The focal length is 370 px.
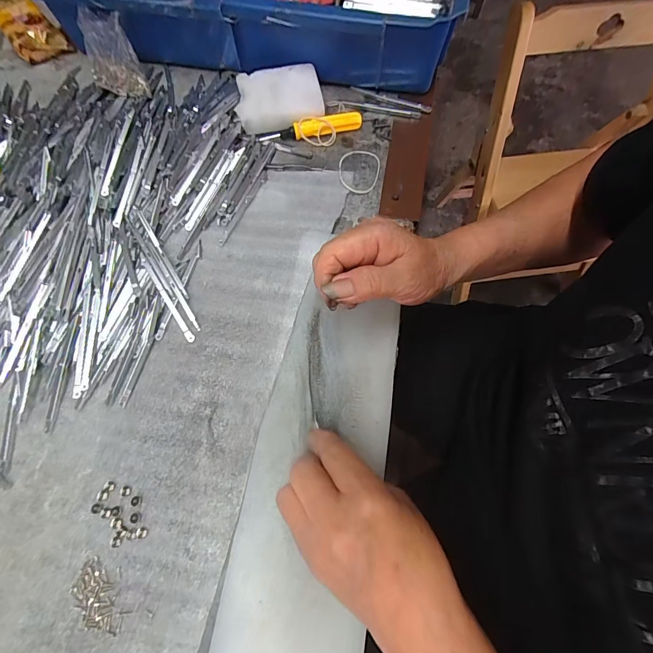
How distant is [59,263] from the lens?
0.970 ft

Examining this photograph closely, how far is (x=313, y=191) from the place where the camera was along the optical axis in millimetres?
347

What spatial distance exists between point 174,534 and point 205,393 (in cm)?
9.7

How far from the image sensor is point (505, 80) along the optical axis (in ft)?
2.108

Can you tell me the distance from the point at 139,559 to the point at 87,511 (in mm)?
50

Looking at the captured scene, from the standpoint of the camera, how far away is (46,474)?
26.6cm

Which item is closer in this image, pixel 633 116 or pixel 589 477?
pixel 589 477

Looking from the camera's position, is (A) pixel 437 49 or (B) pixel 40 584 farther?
(A) pixel 437 49

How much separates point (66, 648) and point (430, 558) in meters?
0.234

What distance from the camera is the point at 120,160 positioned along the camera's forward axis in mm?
322

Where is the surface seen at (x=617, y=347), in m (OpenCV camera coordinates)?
(0.151, 0.011, 0.191)

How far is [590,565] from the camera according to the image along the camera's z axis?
0.645 feet

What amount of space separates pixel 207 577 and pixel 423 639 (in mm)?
141

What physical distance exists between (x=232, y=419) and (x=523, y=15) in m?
0.729

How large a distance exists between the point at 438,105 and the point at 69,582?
141.8 cm

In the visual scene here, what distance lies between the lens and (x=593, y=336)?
0.654 ft

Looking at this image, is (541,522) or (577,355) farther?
(541,522)

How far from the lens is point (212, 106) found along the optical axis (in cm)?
37.4

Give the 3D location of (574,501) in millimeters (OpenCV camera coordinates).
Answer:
(139, 98, 208)

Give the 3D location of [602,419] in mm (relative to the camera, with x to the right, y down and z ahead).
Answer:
(150, 50, 200)

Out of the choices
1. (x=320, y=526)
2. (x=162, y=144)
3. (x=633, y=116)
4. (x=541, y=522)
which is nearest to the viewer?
(x=320, y=526)

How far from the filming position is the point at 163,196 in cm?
32.5

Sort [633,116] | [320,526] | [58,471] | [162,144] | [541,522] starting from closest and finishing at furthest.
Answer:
[320,526], [541,522], [58,471], [162,144], [633,116]
